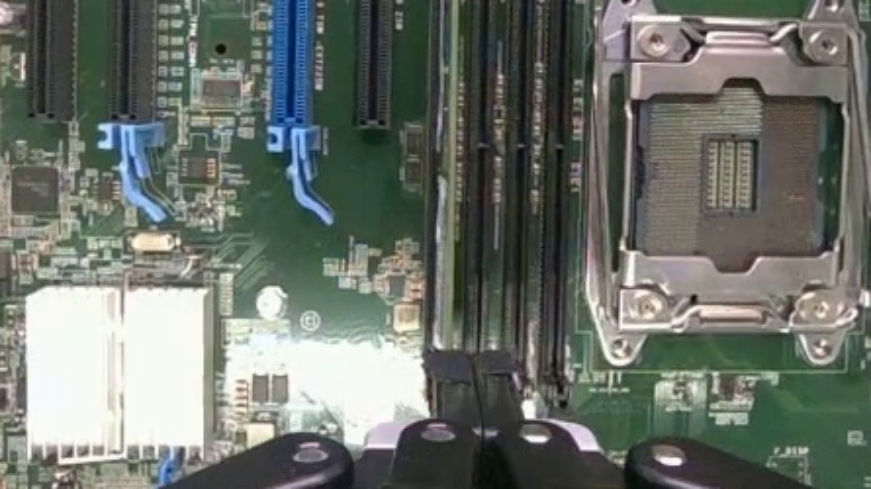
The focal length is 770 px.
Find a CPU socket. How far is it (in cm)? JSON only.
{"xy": [731, 167], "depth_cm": 20.7}
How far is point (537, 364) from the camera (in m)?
0.207
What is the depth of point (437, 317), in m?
0.205
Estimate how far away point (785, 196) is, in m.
0.208
